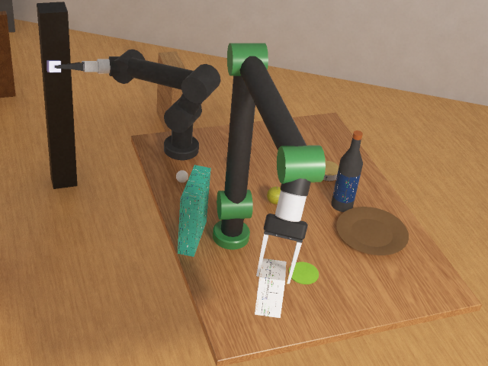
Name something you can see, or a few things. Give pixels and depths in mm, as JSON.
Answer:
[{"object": "box", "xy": [271, 288], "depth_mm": 1784}, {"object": "plate", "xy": [372, 231], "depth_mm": 2516}]

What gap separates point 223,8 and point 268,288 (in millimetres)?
3574

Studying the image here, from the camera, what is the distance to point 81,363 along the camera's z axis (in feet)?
10.279

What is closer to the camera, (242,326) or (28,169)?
(242,326)

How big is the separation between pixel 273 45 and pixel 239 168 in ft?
10.030

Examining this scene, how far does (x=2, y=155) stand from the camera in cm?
417.6

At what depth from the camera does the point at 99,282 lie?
3.499 m

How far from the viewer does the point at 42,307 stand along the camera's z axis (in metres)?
3.348

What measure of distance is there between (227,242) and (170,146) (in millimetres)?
533

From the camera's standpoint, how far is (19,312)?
3.316 m

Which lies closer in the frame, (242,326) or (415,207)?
(242,326)

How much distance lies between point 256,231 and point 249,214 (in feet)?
0.518

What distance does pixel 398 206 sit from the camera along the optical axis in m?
2.641

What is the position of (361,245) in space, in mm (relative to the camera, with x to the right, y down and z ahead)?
(378, 201, 2449)

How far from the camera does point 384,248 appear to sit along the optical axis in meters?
2.449

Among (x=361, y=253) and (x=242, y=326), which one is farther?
(x=361, y=253)

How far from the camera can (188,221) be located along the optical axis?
7.425 feet

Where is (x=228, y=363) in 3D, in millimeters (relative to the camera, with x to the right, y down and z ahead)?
(-43, 491, 2063)
